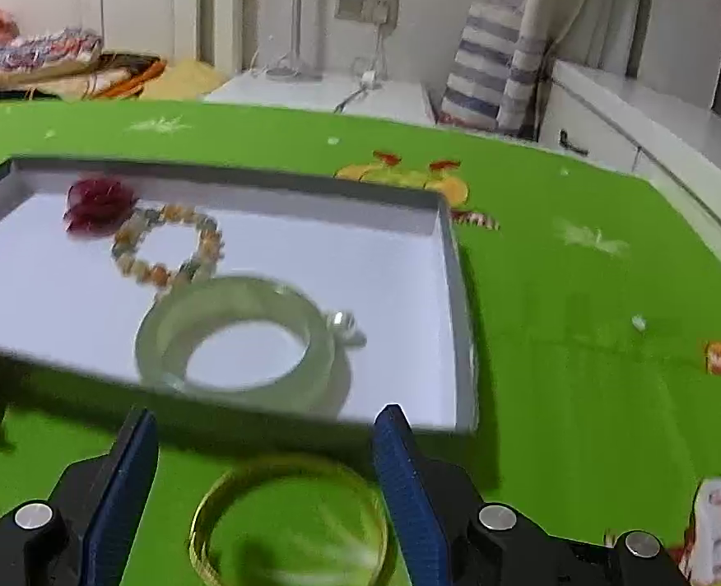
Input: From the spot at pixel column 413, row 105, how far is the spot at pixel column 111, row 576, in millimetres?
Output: Roughly 1202 mm.
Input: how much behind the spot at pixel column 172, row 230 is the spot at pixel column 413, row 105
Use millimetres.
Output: The spot at pixel column 413, row 105 is 879 mm farther back.
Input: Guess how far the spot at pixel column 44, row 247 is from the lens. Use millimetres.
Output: Depth: 250 mm.
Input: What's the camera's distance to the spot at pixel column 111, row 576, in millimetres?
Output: About 68 mm.
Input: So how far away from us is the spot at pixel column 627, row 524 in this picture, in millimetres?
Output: About 162 mm.
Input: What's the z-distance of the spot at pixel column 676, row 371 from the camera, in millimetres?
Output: Depth: 237 mm.
